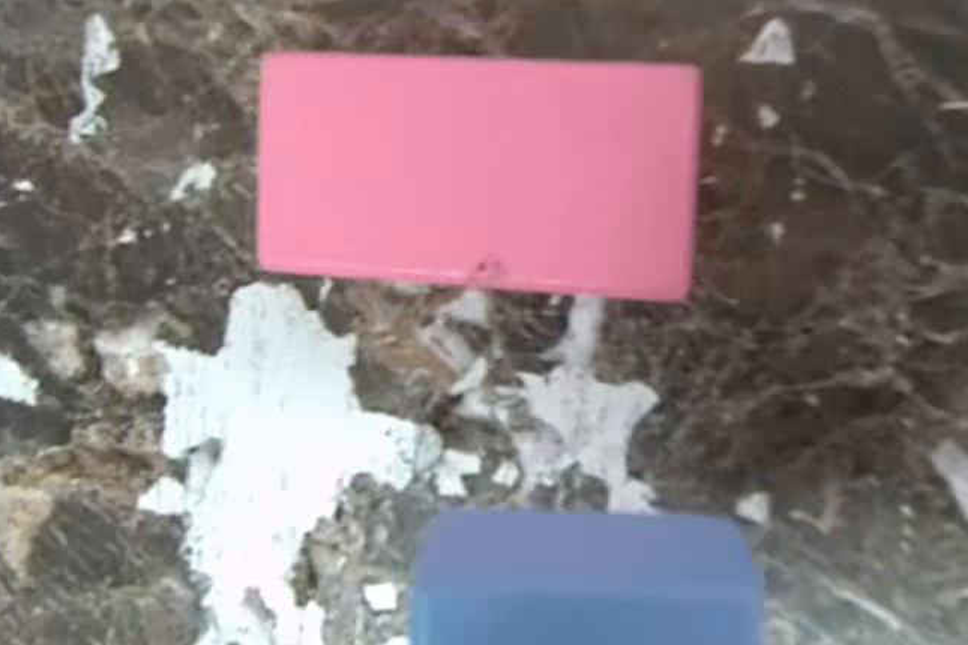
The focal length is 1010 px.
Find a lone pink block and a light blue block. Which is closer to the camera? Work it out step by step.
Lone pink block: pixel (482, 179), depth: about 13.4 cm
Light blue block: pixel (578, 624), depth: about 8.0 cm
Comparison: 8.0 < 13.4
Closer: light blue block
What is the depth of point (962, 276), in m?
0.139
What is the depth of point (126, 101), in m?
0.159
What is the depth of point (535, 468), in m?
0.151
